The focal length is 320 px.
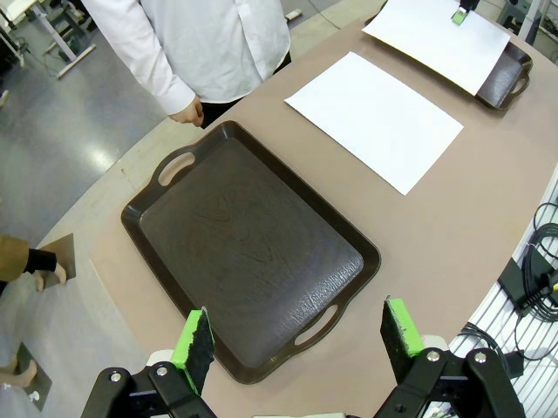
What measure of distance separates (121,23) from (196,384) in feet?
2.164

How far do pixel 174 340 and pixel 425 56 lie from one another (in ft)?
2.469

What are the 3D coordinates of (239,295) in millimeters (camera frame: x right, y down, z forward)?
(-61, 131, 487)

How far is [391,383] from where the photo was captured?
0.408 metres

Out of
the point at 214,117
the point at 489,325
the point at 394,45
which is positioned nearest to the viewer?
the point at 489,325

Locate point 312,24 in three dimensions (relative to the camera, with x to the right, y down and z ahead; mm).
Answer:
(252, -1370, 2009)

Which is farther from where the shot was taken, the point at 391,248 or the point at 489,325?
the point at 489,325

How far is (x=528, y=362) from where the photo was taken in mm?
475

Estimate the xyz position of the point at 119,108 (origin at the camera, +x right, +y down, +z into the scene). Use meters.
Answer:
(-1.103, -0.730, 1.934)

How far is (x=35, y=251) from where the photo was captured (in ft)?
4.432

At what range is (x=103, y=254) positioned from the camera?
1.821 feet

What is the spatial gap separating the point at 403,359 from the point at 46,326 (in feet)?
6.591

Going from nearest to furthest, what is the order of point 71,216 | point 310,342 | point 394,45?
point 310,342 < point 394,45 < point 71,216

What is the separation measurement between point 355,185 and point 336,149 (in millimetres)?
79

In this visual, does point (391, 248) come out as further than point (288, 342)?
Yes

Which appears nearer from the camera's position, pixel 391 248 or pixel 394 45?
pixel 391 248

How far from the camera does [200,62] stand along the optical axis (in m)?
0.673

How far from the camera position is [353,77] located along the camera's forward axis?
2.021ft

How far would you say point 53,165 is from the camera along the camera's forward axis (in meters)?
1.856

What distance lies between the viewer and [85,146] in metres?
1.859

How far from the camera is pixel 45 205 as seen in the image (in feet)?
5.702

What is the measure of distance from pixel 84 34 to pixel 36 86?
0.737 metres

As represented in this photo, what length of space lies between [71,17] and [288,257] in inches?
137.78
